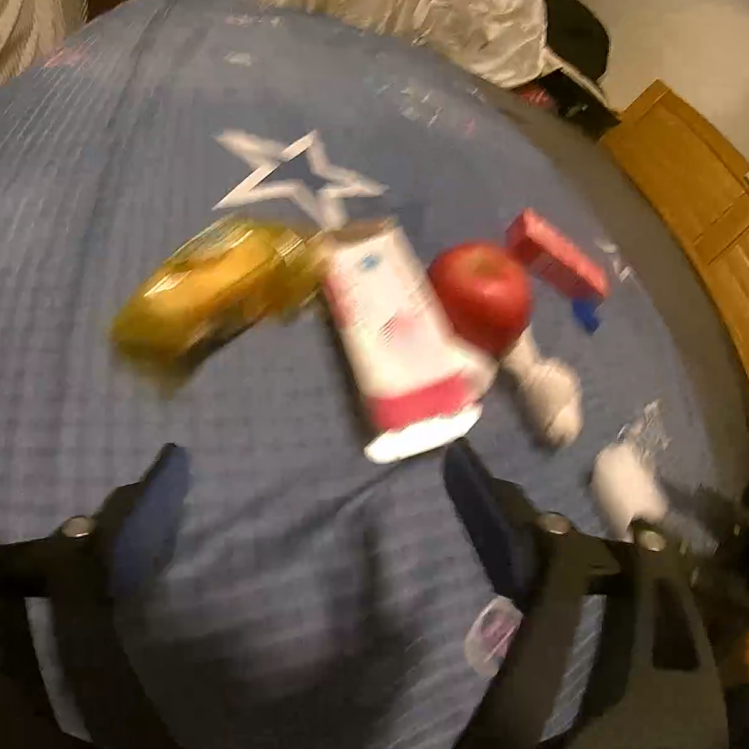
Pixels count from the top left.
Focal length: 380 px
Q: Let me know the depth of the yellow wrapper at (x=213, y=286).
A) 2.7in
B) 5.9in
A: B
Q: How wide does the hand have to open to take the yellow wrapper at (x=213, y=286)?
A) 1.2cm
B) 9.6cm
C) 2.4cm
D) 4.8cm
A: D
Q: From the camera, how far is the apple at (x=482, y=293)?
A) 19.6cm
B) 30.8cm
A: A
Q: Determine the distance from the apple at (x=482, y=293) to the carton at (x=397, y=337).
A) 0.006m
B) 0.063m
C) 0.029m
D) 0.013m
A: B
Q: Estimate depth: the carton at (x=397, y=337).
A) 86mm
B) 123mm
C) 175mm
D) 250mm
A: C
